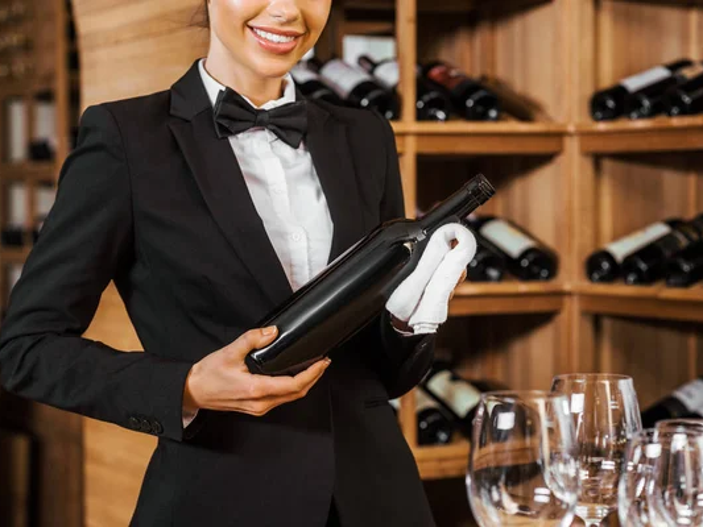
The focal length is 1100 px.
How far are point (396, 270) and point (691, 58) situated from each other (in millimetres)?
2046

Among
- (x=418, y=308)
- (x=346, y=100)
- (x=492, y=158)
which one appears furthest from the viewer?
(x=492, y=158)

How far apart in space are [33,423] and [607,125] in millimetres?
2890

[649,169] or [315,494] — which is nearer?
[315,494]

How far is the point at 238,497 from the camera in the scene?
1255mm

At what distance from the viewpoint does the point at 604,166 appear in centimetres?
283

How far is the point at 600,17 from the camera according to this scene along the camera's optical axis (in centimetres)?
282

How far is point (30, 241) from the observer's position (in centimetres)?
470

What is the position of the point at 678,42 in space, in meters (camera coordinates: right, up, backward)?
(0.87, 0.59, -2.93)

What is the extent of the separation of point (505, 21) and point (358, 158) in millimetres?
1642

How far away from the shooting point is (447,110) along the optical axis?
2.67m

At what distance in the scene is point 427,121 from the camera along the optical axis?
2.62 meters

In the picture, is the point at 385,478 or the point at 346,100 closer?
the point at 385,478

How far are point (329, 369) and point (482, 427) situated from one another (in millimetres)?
463

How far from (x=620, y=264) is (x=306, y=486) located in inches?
62.8

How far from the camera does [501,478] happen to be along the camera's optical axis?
87cm

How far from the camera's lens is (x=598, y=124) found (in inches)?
105

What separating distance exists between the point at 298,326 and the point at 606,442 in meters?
0.32

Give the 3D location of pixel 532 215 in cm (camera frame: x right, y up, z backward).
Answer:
(47, 13, -287)

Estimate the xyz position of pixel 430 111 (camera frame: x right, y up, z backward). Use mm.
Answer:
(192, 370, -2661)

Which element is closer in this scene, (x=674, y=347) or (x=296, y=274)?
(x=296, y=274)

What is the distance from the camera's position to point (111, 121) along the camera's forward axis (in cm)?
127

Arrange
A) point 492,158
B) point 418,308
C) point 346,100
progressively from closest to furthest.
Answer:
point 418,308, point 346,100, point 492,158
